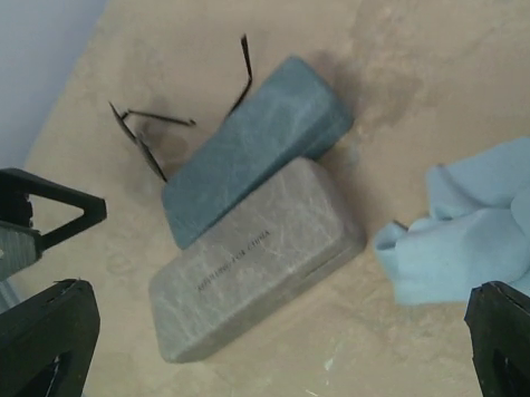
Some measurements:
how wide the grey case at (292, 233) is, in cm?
7.0cm.
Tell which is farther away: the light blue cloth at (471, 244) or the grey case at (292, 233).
The grey case.
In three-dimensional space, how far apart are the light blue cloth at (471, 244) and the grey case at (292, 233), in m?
0.100m.
